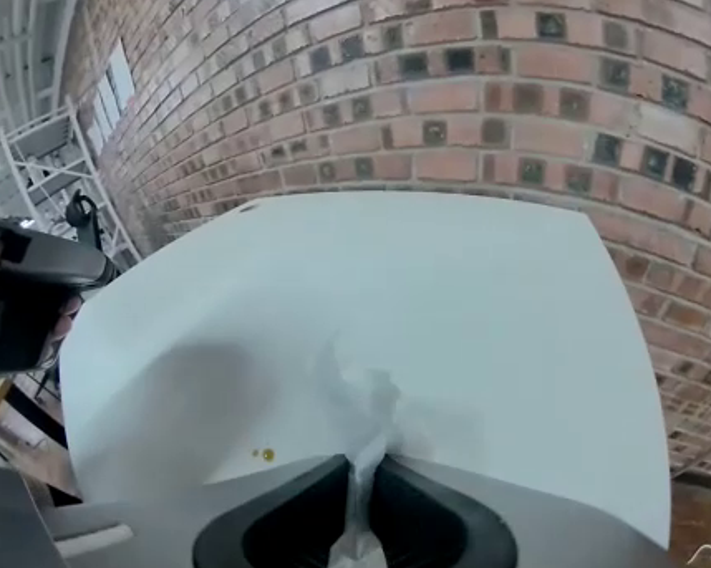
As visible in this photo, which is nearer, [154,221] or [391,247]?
[391,247]

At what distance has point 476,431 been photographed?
111mm

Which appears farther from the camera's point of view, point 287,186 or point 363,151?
point 287,186

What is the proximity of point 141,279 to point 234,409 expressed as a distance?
1.336 ft

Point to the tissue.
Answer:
[350,560]

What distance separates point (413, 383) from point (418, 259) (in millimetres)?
148

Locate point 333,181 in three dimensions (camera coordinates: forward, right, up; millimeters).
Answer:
(563, -48, 234)

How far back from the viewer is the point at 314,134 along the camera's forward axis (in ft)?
1.71

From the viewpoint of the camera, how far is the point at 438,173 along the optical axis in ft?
1.43

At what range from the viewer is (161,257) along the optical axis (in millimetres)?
453

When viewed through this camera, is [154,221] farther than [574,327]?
Yes

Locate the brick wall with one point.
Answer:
[524, 65]

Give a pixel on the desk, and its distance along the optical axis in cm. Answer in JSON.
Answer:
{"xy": [489, 298], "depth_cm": 18.8}

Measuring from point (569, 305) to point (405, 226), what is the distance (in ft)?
0.71

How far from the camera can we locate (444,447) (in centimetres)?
10.8

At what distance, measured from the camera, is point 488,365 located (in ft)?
0.45

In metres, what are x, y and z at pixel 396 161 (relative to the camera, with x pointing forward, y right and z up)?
(0.465, 0.077, 0.236)

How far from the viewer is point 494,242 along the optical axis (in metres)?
0.26

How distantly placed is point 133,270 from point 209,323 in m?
0.41

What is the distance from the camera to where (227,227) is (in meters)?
0.50
